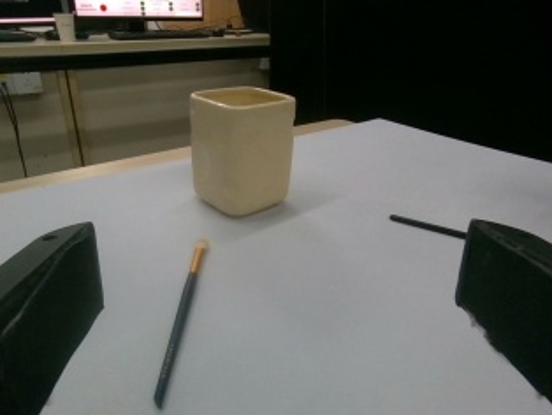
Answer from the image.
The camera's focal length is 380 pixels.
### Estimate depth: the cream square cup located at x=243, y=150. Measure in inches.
13.2 in

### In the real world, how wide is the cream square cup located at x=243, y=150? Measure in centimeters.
9.8 cm

